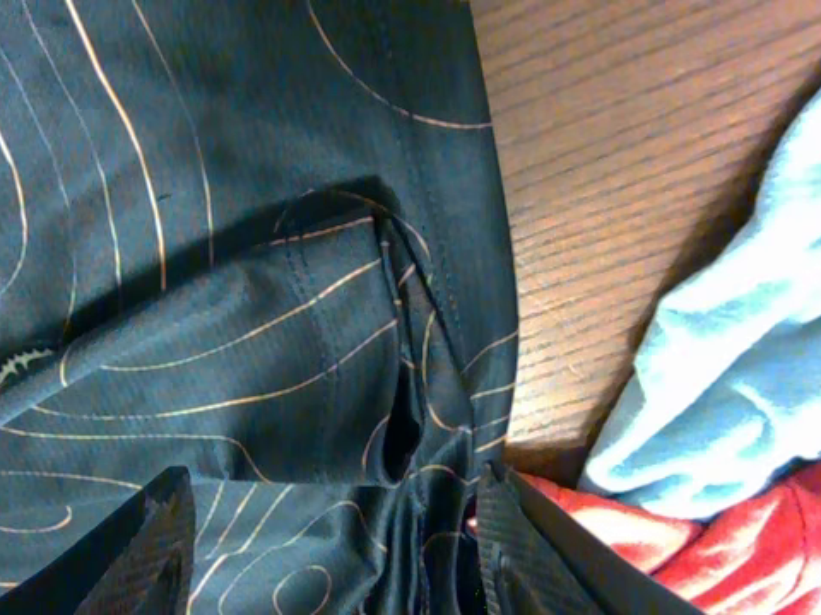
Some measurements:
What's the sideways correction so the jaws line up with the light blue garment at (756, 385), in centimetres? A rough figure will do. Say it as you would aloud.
Eleven centimetres to the right
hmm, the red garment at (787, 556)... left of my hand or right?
Right
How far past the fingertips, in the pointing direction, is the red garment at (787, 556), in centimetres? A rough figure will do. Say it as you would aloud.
Three centimetres
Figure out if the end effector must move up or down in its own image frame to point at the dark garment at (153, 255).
Up
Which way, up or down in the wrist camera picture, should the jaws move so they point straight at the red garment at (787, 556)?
Down
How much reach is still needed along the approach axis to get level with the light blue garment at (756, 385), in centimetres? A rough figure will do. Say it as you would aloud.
Four centimetres
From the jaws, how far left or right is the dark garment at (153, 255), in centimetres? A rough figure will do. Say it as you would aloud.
Four centimetres to the left
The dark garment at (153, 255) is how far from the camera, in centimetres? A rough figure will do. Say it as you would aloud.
Thirteen centimetres
